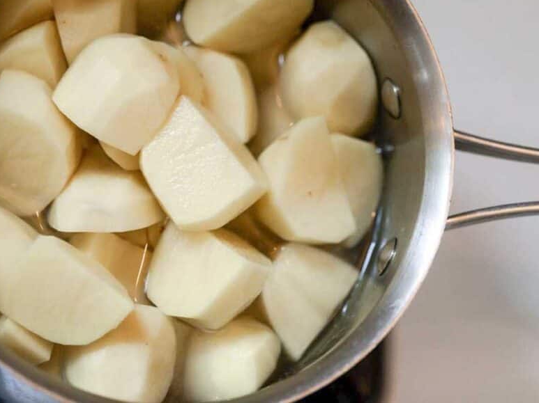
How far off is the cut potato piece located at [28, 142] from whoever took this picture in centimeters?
38.8
